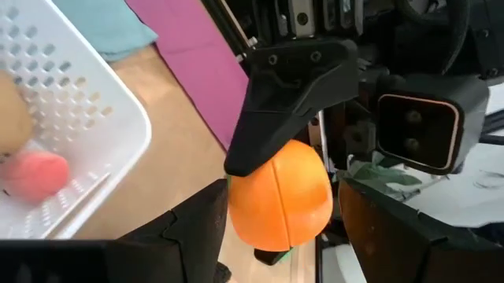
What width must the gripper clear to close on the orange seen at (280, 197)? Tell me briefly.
Around 4.9cm across.
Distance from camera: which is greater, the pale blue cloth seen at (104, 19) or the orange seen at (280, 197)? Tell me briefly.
The pale blue cloth is more distant.
